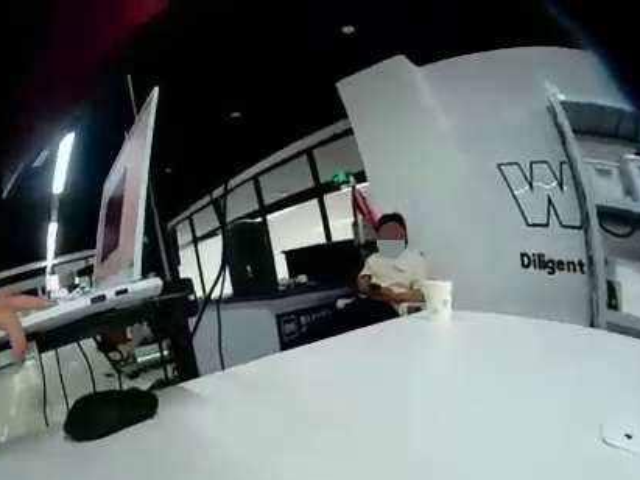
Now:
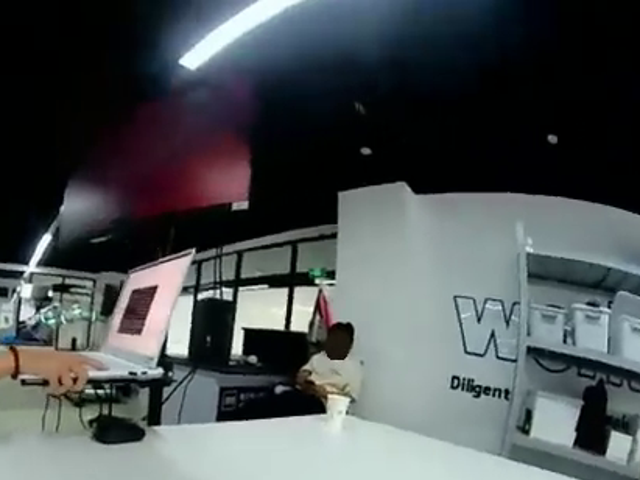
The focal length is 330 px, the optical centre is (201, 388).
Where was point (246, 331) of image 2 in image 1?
[287, 253]
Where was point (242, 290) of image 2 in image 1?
[270, 217]
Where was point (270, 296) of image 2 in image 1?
[301, 214]
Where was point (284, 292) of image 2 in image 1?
[314, 204]
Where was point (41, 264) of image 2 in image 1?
[59, 253]
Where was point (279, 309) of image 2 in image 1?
[315, 225]
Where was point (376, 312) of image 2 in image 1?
[419, 195]
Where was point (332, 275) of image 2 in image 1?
[361, 176]
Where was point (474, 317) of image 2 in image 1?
[524, 184]
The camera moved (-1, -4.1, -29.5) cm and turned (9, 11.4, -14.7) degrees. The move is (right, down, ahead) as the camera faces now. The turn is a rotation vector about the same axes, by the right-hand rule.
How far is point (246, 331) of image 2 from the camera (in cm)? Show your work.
In image 1: (287, 253)
Lens distortion: too large to triangulate
Estimated depth ~ 421.9 cm
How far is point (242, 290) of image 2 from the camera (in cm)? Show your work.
In image 1: (270, 217)
Lens distortion: too large to triangulate
Estimated depth ~ 469.4 cm
